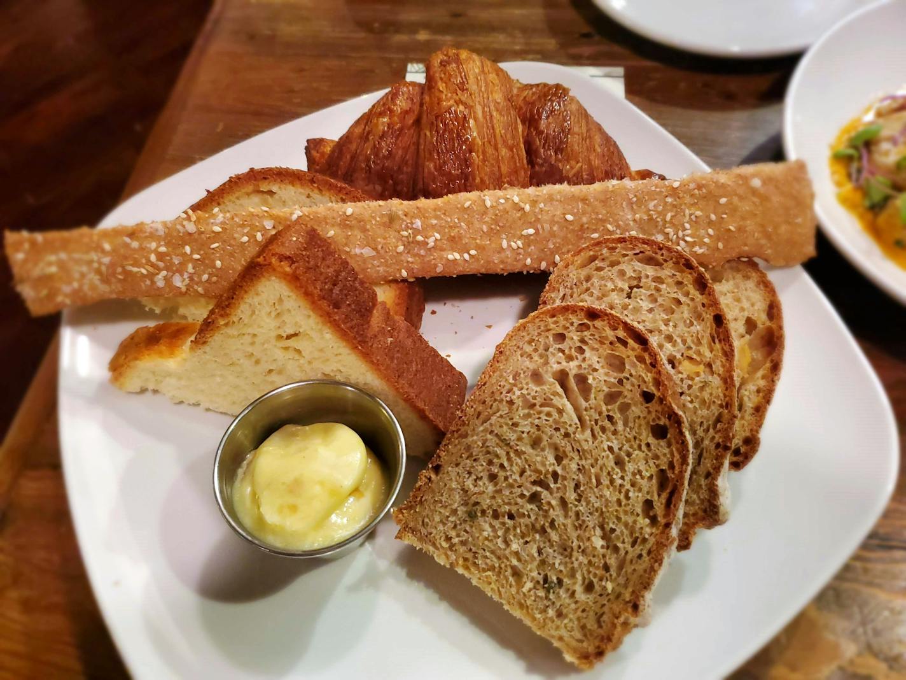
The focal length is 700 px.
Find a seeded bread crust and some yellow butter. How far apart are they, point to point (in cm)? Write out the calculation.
Seeded bread crust: at (455, 221), depth ≈ 24.8 cm
Yellow butter: at (309, 486), depth ≈ 19.5 cm
Offset across the image ≈ 9.3 cm
Depth offset = 24.8 - 19.5 = 5.3 cm
Straight-line distance = sqrt(offset across the image^2 + depth offset^2) = sqrt(9.3^2 + 5.3^2) = 10.7 cm
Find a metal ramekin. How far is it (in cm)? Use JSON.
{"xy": [310, 412], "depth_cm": 23.0}
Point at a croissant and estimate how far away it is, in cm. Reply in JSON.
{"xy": [468, 137], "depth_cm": 25.3}
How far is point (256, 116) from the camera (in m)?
0.359
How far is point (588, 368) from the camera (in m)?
0.214
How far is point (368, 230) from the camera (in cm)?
24.7
